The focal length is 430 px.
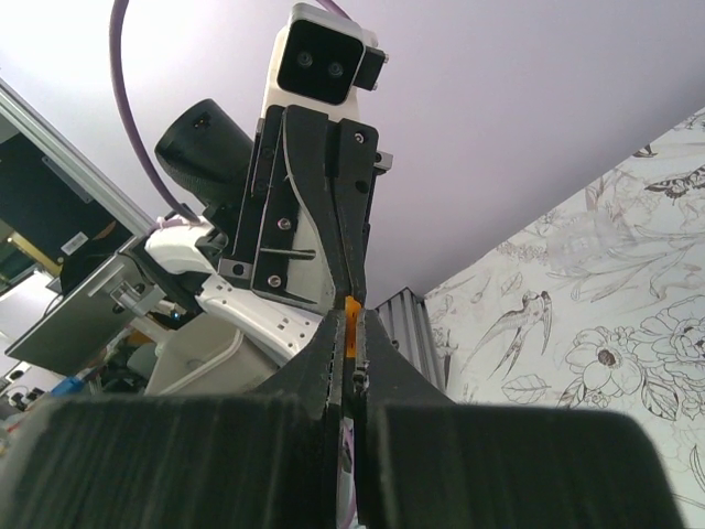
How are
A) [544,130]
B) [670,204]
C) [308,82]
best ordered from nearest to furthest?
[308,82], [670,204], [544,130]

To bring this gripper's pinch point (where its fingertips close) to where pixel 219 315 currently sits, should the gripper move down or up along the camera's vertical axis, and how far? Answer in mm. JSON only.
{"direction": "down", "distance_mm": 44}

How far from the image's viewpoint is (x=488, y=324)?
2.009 feet

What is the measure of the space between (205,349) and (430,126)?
0.78 meters

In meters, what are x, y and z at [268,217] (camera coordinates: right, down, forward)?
(-0.045, -0.025, 0.223)

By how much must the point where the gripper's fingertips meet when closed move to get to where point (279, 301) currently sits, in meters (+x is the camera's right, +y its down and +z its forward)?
(-0.031, -0.002, 0.057)

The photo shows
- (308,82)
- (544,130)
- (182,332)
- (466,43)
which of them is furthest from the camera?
(182,332)

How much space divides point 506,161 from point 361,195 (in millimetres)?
560

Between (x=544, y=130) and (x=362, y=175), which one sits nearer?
(x=362, y=175)

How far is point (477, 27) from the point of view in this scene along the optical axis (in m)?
0.61

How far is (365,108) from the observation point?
26.69 inches

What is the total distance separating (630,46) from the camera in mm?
613

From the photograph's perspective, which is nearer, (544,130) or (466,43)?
(466,43)

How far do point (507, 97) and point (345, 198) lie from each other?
553 mm

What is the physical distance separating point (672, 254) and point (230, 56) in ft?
2.11

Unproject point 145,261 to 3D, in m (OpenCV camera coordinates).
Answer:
(-0.264, -0.006, 0.540)

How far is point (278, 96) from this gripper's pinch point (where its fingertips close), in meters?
0.16

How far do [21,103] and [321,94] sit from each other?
2.290ft

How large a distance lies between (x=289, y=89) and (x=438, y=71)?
0.47 meters

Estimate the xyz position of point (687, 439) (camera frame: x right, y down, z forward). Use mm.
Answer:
(266, 138, 343)

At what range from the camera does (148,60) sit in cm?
65.1

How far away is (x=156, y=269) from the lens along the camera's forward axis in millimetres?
546

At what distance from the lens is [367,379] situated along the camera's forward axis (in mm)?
85

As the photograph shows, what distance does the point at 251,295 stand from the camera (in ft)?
1.78

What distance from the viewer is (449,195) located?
73.6 centimetres

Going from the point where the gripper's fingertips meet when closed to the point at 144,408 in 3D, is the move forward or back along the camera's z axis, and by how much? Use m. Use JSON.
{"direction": "back", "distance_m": 0.115}

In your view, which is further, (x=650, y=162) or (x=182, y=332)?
(x=182, y=332)
